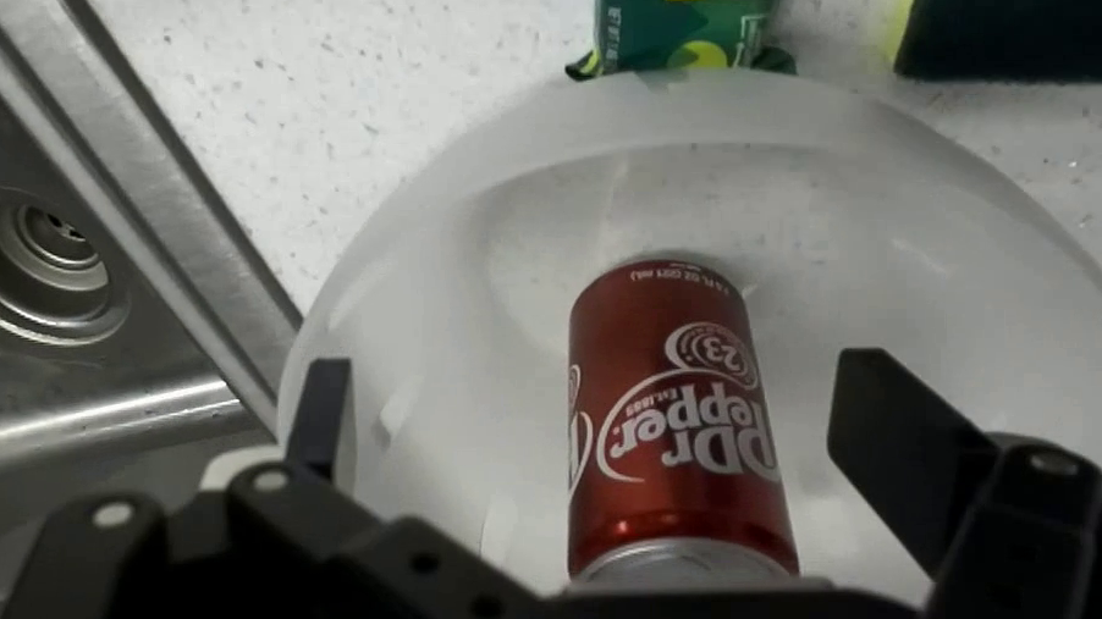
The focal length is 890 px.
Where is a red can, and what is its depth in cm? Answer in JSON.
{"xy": [676, 474], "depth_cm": 21.2}
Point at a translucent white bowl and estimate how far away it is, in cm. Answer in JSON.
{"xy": [740, 169], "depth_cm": 26.1}
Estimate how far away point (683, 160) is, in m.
0.26
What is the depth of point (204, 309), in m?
0.33
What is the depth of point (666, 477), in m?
0.21
